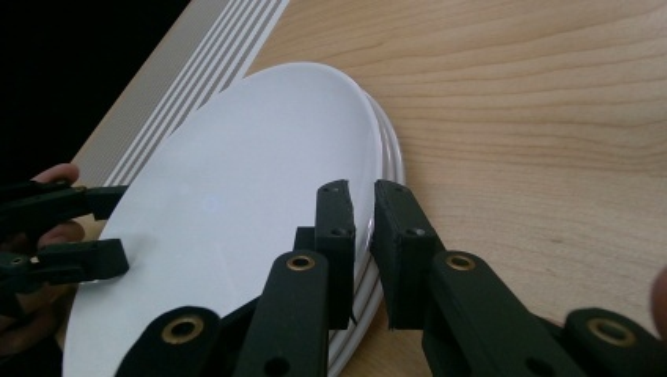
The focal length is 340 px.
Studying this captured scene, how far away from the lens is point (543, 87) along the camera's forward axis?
139 mm

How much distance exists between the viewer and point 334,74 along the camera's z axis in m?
0.168

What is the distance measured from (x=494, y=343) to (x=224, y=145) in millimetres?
204

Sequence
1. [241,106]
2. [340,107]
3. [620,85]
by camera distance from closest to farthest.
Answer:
1. [620,85]
2. [340,107]
3. [241,106]

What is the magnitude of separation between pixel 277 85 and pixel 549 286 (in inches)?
6.57

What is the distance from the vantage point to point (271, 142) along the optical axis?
20.2 centimetres

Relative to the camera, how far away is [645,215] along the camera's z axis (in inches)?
3.93

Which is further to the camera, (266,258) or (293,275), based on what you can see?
(266,258)

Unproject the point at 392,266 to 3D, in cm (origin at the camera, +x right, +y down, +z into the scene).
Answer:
(1.3, 1.8, 7.7)

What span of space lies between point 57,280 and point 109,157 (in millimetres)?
255

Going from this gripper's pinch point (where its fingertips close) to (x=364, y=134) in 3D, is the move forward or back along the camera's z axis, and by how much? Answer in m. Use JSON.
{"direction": "forward", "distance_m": 0.023}

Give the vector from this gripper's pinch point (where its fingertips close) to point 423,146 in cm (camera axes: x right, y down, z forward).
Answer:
(3.3, -2.5, 4.4)

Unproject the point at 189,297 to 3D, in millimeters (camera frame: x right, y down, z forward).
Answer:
(-75, 58, 179)

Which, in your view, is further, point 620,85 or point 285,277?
point 620,85

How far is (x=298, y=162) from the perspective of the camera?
0.184 meters

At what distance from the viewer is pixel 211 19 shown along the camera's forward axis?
44.9 cm

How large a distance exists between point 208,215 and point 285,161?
2.44 inches

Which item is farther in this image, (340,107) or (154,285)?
(154,285)

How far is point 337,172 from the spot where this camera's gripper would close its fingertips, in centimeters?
4.9

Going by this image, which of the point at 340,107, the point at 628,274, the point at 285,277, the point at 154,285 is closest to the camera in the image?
the point at 285,277

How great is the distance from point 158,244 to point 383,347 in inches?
6.29

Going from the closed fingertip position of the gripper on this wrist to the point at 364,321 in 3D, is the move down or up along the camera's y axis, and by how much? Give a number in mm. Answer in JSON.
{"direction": "down", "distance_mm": 32}

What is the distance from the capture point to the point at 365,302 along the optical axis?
97mm

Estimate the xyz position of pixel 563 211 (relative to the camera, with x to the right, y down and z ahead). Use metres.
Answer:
(0.076, 0.008, 0.112)

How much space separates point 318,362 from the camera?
47mm

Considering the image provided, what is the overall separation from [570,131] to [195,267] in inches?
7.42

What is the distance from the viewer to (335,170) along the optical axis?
0.526ft
